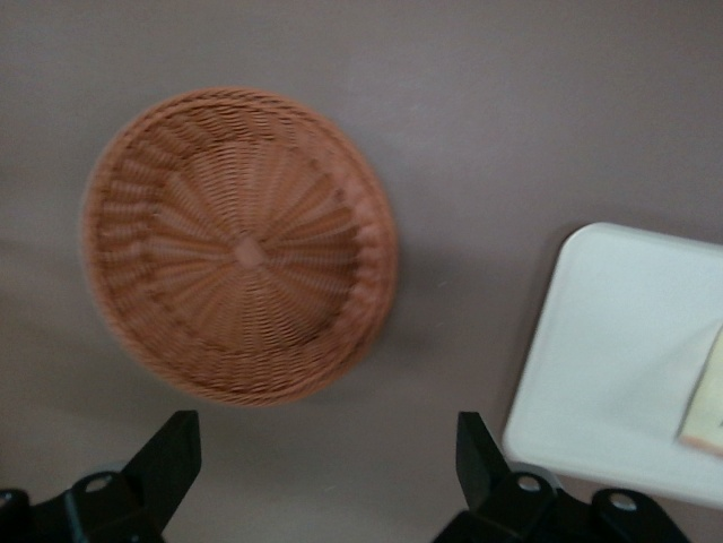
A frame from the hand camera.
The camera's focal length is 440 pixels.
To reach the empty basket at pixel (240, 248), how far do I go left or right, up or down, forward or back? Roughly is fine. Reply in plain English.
That's 11 cm to the left, 4 cm up and 28 cm forward.

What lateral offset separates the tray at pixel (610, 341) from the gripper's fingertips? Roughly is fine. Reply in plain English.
27 cm to the right, roughly.

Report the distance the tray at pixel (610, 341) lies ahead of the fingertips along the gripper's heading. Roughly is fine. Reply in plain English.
Still 27 cm.

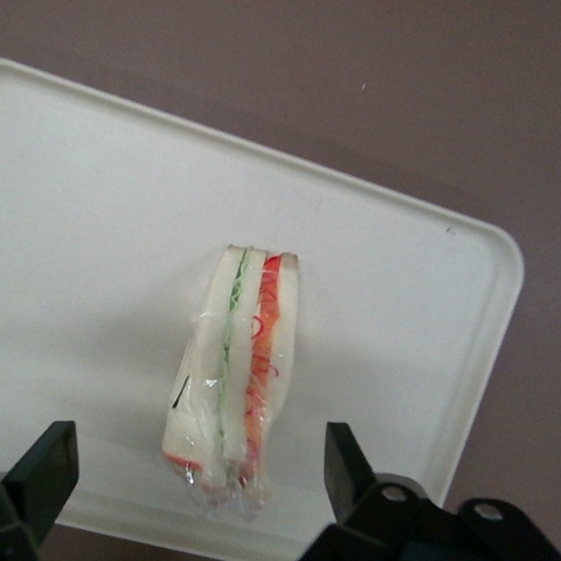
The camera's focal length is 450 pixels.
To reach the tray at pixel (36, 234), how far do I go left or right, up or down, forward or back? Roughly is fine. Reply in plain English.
That's 11 cm to the left, 6 cm up and 13 cm forward.

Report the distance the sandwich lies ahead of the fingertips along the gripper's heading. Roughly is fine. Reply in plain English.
Still 8 cm.

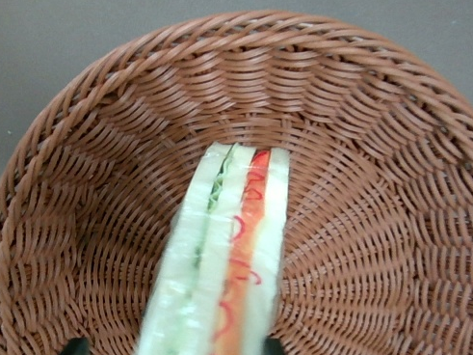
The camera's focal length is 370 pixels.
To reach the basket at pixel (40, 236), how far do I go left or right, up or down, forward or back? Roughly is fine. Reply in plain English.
That's 8 cm to the left, 4 cm up and 6 cm forward.

